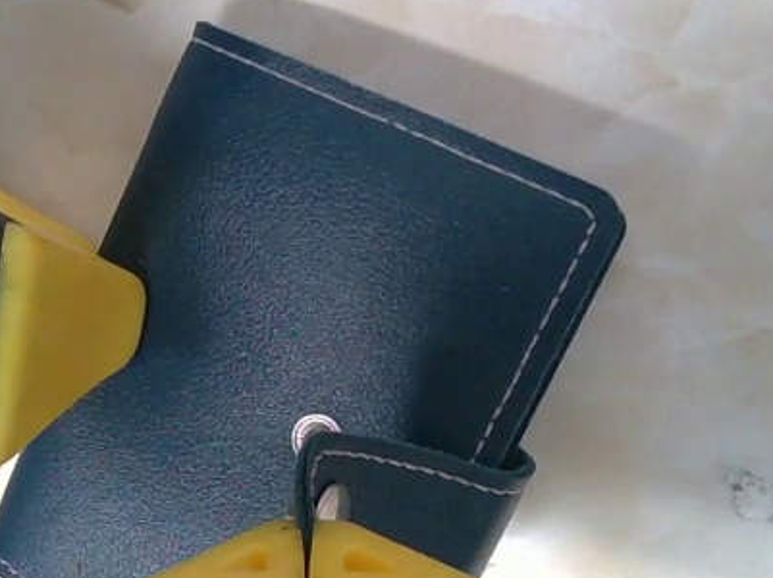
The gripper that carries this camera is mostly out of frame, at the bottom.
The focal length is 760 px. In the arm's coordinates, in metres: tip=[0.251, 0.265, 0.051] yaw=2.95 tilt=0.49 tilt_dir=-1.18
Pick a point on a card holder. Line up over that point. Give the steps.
Card holder: pixel (363, 268)
Going straight down, the gripper lands at: (346, 507)
Offset right in the image ≈ 0.000 m
Offset up in the image ≈ 0.035 m
Image right, in the arm's axes = (cos(yaw), sin(yaw)) = (cos(2.95), sin(2.95)) = (-0.982, 0.190)
Image up, in the arm's axes = (-sin(yaw), cos(yaw)) = (-0.190, -0.982)
Move = offset right · image right + offset up · image up = 0.000 · (-0.982, 0.190) + 0.035 · (-0.190, -0.982) = (-0.007, -0.034) m
Target = tip + move = (0.251, 0.265) + (-0.007, -0.034) = (0.244, 0.231) m
Length of the move = √((-0.007)² + (-0.034)²) = 0.035 m
Already lined up (within 0.02 m)? 0.035 ≥ 0.02, so no
